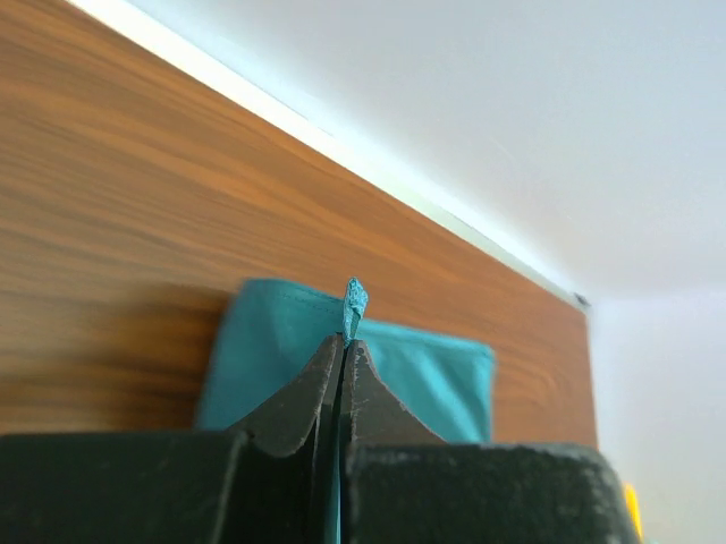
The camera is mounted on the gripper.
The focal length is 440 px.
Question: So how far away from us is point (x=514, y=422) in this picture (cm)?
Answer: 52.8 centimeters

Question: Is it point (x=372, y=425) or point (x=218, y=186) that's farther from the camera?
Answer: point (x=218, y=186)

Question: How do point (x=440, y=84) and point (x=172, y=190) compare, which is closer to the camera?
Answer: point (x=172, y=190)

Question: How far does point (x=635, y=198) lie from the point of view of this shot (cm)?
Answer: 46.6 centimeters

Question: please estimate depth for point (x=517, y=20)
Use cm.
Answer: 26.1 centimeters

